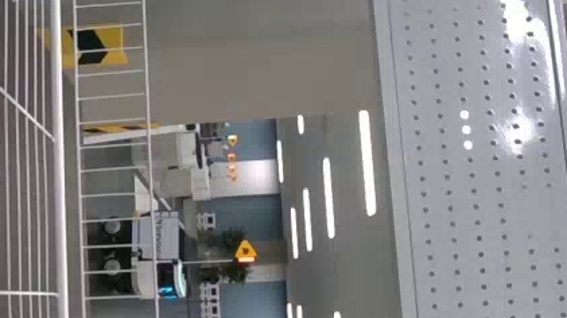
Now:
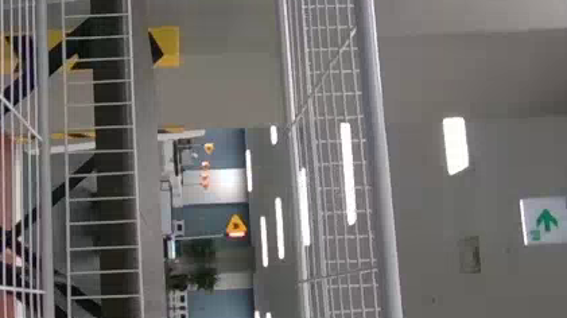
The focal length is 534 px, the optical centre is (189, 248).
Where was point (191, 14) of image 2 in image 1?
[223, 1]
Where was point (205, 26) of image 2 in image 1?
[237, 13]
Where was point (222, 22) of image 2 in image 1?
[255, 9]
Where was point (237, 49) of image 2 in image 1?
[270, 36]
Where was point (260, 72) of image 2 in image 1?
[293, 60]
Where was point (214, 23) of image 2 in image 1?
[246, 10]
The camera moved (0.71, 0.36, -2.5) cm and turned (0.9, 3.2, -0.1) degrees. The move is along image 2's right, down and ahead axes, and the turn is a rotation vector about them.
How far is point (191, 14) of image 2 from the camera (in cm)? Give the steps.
Same point in image 1: (223, 1)
Lens distortion: small
With the camera's turn undone = (223, 1) rotated by (-0.9, -3.2, 0.1) degrees = (193, 12)
Shift in x = 193 − 191 = 2 px, too small to triangulate
Depth by eye ≈ 166.3 cm
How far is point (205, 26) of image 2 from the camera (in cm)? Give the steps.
Same point in image 1: (237, 13)
Lens distortion: small
With the camera's turn undone = (237, 13) rotated by (-0.9, -3.2, 0.1) degrees = (207, 24)
Shift in x = 207 − 205 = 2 px, too small to triangulate
Depth by eye ≈ 165.9 cm
